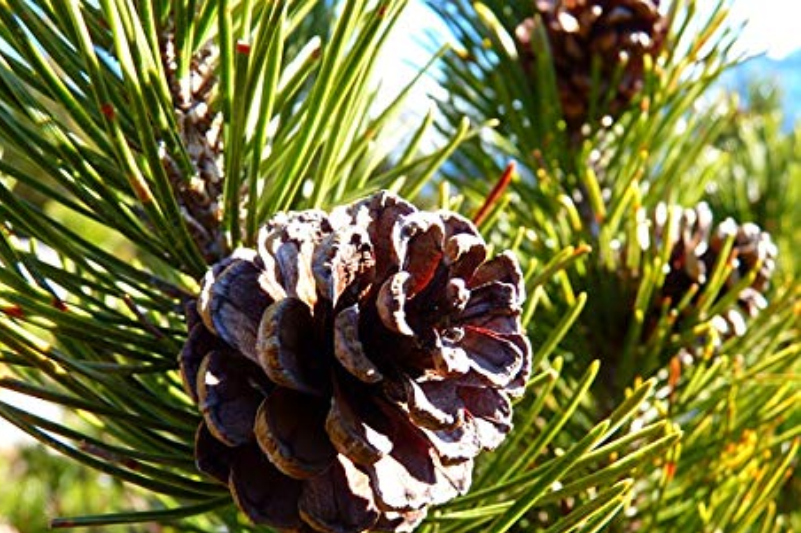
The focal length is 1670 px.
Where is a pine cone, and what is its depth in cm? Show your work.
Pixel: (355, 365)
Opposite edges: (227, 482), (507, 252)
Apparent span = sqrt((507 - 227)**2 + (482 - 252)**2) = 362 px
Real span ~ 5.0 cm
Depth = focal length * real span / apparent span = 1670 * 5.0 / 362 = 23.1 cm
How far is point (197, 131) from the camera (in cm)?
26.2
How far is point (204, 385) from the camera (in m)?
0.225
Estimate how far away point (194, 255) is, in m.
0.252
